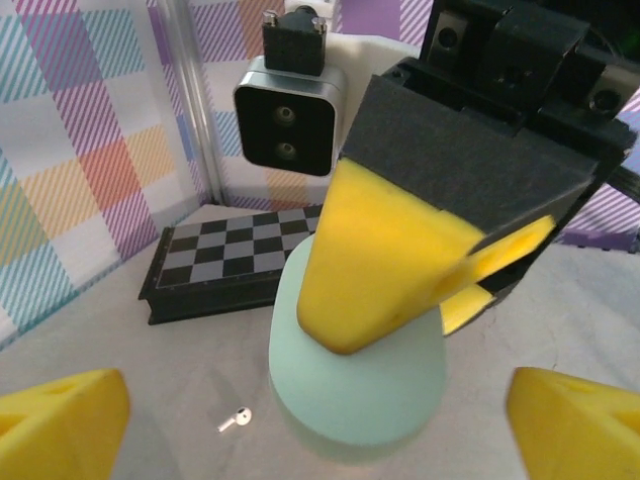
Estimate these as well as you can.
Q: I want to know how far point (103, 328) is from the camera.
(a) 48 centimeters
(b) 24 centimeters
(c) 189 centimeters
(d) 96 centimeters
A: (a) 48 centimeters
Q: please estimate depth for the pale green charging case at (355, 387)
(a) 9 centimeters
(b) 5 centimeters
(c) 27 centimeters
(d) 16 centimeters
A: (a) 9 centimeters
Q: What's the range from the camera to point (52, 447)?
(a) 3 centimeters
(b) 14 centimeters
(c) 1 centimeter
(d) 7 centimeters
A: (d) 7 centimeters
